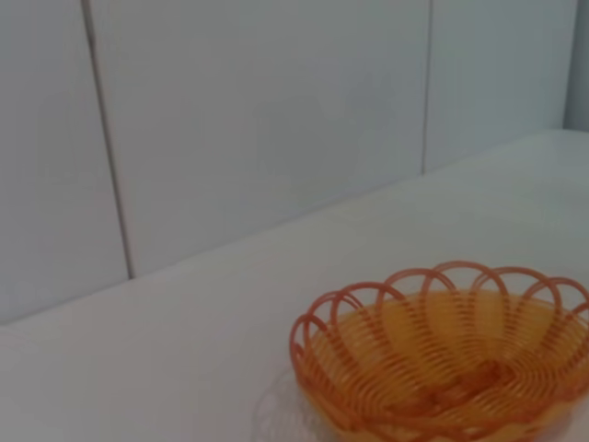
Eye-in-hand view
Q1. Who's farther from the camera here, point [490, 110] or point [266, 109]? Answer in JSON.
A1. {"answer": "point [490, 110]"}

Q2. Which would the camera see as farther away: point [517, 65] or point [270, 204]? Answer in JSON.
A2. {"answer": "point [517, 65]"}

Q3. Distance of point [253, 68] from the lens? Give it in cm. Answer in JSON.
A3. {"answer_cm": 47}

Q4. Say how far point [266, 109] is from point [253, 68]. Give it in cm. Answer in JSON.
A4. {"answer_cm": 4}

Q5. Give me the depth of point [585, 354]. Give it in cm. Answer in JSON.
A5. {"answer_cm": 29}

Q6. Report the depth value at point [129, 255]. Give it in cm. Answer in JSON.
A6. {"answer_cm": 44}

